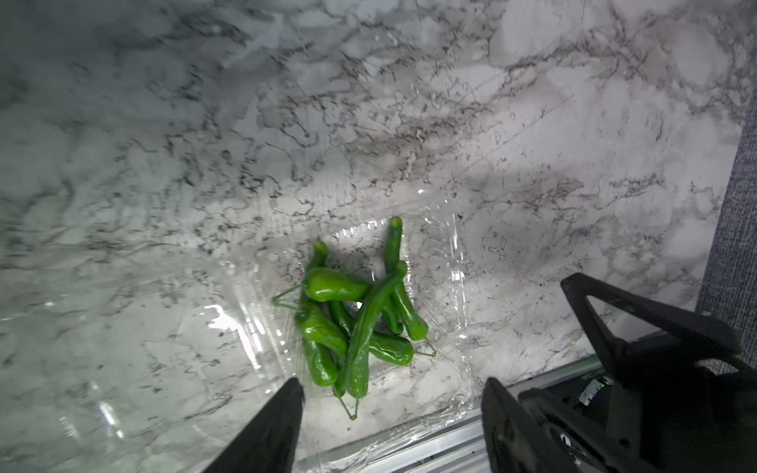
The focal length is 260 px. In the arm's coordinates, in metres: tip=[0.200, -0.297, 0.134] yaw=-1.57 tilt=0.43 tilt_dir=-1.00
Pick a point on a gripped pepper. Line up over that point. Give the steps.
Gripped pepper: pixel (369, 314)
Where the gripper would land: (337, 289)
Offset right in the picture ≈ 0.021 m
Offset up in the picture ≈ -0.020 m
Picture right, in the arm's axes = (cos(yaw), sin(yaw)) = (cos(-1.57), sin(-1.57)) = (0.001, -1.000)
Picture up, in the arm's axes = (-sin(yaw), cos(yaw)) = (1.000, 0.001)
Move = offset right × picture right + offset up × picture up = 0.021 × (0.001, -1.000) + (-0.020) × (1.000, 0.001) = (-0.020, -0.021) m
New position = tip + move = (0.200, -0.297) + (-0.020, -0.021) = (0.180, -0.318) m
Distance to move = √((-0.020)² + (-0.021)²) = 0.029 m
Lined up before moving (within 0.02 m)? 0.029 ≥ 0.02, so no
